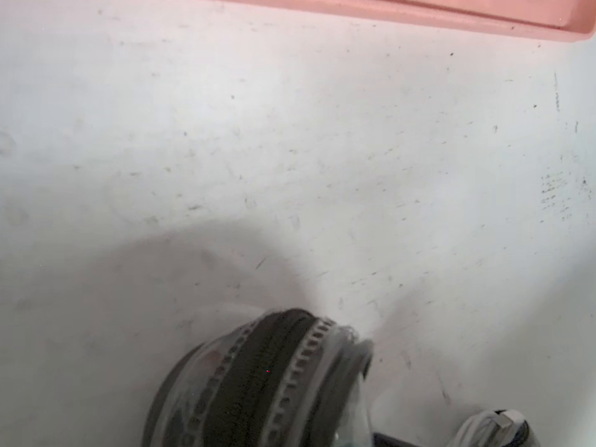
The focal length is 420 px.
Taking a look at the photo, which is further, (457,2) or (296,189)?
(457,2)

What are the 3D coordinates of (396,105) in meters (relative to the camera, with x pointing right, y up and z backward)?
(0.035, 0.039, -0.163)

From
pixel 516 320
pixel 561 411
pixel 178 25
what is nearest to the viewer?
pixel 178 25

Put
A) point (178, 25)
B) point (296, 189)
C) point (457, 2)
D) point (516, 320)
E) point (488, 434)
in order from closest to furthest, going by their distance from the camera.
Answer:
point (178, 25) → point (296, 189) → point (488, 434) → point (457, 2) → point (516, 320)

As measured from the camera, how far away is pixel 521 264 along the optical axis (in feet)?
0.743

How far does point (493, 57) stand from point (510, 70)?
0.057 feet

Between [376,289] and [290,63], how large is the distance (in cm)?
7.4

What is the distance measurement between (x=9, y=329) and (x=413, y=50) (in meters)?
0.160

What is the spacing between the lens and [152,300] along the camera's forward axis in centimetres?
9.7

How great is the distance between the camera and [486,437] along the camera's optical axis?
0.160m

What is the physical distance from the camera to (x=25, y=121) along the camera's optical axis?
0.083m

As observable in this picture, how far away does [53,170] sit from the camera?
0.280ft

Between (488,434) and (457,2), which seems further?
(457,2)

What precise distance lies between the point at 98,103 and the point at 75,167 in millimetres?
14

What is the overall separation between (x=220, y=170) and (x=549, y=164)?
0.721ft

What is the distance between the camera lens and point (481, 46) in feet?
0.688

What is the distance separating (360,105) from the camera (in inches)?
5.91

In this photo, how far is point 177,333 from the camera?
10.0cm

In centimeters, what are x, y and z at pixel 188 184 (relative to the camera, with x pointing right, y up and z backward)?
(-2.7, 0.9, -10.5)

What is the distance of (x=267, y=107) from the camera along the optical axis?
4.84 inches

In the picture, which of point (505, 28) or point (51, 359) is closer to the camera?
point (51, 359)

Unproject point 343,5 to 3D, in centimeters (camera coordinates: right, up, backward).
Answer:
(1.3, 6.0, -13.6)
